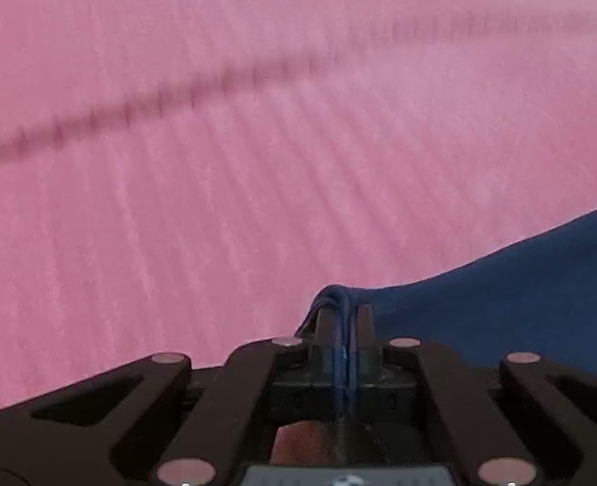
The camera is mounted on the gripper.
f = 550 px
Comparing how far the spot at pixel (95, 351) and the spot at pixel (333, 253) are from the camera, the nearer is the spot at pixel (95, 351).
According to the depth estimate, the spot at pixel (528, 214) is 23cm from the camera.
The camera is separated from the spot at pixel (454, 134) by 26cm.
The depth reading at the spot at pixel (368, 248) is 20cm.
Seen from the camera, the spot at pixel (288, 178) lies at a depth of 22cm.
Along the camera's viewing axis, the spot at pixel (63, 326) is 17cm out.
